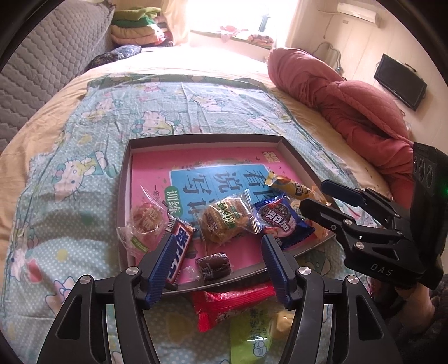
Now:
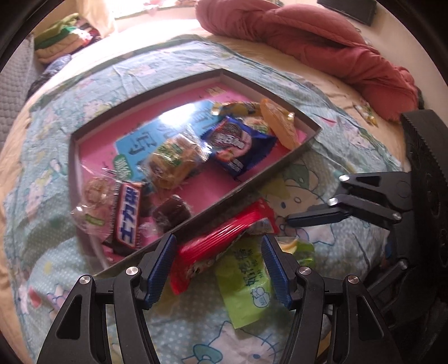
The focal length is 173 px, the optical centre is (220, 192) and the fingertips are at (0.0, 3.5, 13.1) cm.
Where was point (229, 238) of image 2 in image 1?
[257, 300]
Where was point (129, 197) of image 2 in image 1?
[180, 238]
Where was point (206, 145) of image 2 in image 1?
[258, 216]
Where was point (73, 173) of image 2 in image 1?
[124, 183]
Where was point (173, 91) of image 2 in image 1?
[235, 143]
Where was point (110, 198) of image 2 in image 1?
[161, 231]
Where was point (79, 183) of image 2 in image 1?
[127, 196]
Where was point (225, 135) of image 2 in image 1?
[275, 214]
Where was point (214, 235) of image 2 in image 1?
[248, 296]
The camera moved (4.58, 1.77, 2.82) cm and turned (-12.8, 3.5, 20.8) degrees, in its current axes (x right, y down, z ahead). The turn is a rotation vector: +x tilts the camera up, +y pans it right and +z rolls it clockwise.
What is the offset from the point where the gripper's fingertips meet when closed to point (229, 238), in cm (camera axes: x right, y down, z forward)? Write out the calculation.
Same point in image 1: (257, 300)
Lens distortion: too large to triangulate
Estimated depth ≈ 12.5 cm
Right of the camera ≈ 0.6 cm
Down from the camera ≈ 3.5 cm
Offset = (right, down, depth) - fingertips = (0.6, 3.5, 12.5) - (0.0, 3.5, 13.1) = (0.6, 0.0, -0.6) cm
If I closed now, would that point be between the fingertips? yes
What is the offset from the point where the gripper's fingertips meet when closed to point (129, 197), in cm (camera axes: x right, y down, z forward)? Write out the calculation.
Same point in image 1: (180, 238)
Lens distortion: too large to triangulate
Estimated depth ≈ 14.5 cm
Right of the camera ≈ -8.5 cm
Down from the camera ≈ 0.5 cm
Offset = (right, down, depth) - fingertips = (-8.5, 0.5, 14.5) - (0.0, 3.5, 13.1) = (-8.5, -3.0, 1.4) cm
If I closed now, would that point be between the fingertips? no
